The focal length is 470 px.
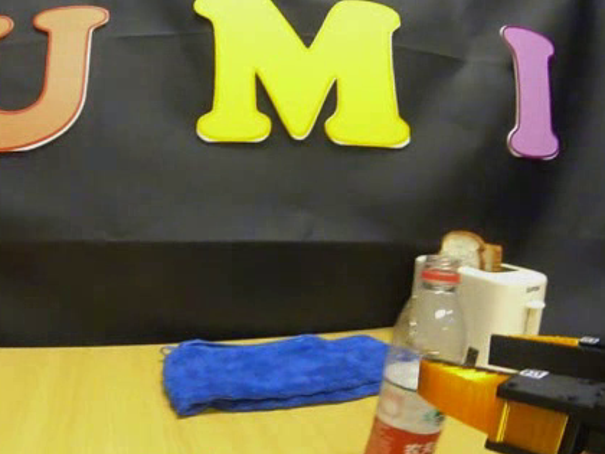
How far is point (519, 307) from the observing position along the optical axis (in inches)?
21.21

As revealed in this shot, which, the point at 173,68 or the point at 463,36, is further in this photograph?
the point at 463,36

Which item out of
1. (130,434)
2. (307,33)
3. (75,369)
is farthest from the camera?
(307,33)

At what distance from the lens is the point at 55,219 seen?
57.0cm

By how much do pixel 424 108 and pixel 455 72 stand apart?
0.359ft

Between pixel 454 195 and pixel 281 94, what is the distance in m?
0.331

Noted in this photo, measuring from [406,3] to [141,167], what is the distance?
56.2cm

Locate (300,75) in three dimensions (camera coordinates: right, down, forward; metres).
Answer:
(0.008, -0.261, 0.674)

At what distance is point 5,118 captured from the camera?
552 mm

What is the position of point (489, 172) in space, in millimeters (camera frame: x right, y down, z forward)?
(330, -113, 757)

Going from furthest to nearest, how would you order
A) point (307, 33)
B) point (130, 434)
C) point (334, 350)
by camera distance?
point (307, 33) > point (334, 350) > point (130, 434)

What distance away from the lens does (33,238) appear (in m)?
0.559

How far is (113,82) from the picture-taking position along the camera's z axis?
0.608 metres

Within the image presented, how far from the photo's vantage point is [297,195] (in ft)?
2.209

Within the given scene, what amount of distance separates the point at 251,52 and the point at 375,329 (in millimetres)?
531

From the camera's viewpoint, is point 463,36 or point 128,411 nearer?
point 128,411

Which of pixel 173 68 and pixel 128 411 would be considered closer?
pixel 128 411

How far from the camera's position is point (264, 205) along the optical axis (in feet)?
2.159

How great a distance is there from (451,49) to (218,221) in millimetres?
531

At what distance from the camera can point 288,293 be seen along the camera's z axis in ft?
2.236

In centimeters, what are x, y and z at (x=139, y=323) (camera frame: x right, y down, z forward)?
(-23.5, 15.9, 62.3)

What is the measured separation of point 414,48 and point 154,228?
1.775 feet

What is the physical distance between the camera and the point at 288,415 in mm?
456
